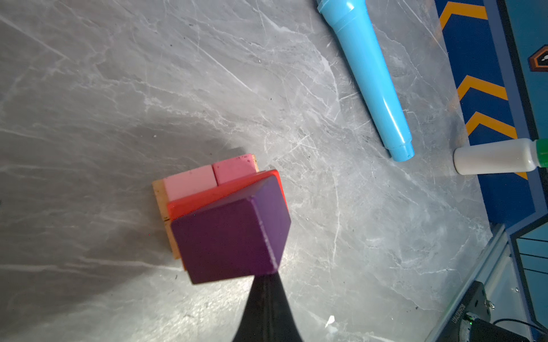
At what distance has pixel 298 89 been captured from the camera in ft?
0.67

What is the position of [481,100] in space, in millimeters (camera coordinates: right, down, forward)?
(495, -146, 443)

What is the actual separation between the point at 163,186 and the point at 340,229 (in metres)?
0.18

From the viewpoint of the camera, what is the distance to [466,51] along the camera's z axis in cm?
44.1

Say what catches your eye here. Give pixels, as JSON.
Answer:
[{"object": "green cap", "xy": [543, 153]}, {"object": "red brick", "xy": [213, 195]}]

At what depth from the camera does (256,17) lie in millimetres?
190

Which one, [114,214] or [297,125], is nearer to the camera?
[114,214]

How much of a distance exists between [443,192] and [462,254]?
11.4 centimetres

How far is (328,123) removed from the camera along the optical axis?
0.723 feet

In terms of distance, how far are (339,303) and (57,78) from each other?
0.29m

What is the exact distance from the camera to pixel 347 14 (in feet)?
0.67

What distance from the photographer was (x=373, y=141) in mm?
256

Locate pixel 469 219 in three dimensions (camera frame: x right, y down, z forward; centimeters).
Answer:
(39.0, 9.4, 37.0)

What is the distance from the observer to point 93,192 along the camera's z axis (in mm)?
120

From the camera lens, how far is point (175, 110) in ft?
0.48

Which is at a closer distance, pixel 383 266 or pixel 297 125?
pixel 297 125

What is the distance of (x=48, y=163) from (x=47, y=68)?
5.4cm
